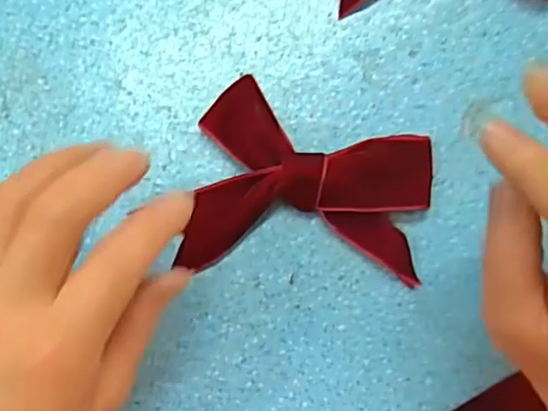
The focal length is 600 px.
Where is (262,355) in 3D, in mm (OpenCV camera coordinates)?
(-6, 73, 289)

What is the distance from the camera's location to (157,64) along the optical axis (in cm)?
31.2

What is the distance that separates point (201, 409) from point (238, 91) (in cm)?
15.9

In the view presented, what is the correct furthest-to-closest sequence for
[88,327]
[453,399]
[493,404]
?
[493,404], [453,399], [88,327]

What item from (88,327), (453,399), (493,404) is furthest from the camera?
(493,404)

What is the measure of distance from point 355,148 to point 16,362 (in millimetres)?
181

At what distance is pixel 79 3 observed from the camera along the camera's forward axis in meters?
0.31

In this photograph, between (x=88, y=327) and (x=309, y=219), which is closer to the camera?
(x=88, y=327)

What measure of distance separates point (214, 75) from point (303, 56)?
4.8 centimetres

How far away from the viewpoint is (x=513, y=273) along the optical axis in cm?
22.7

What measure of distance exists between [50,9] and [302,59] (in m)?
0.13

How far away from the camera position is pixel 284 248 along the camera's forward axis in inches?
11.76

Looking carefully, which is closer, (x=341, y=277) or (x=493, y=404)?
(x=341, y=277)

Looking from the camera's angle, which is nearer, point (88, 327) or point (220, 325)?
point (88, 327)

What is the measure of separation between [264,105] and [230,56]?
0.03 m

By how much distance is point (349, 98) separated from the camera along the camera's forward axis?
31.4 centimetres

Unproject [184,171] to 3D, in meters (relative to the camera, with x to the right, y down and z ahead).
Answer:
(-0.045, -0.017, 0.303)

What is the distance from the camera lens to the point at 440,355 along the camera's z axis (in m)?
0.29

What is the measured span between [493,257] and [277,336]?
0.11 meters

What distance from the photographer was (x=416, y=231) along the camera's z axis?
30.2 centimetres

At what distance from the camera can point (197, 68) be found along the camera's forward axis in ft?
1.02

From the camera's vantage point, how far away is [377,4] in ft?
1.06

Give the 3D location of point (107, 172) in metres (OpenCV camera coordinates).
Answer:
(-0.060, -0.012, 0.218)
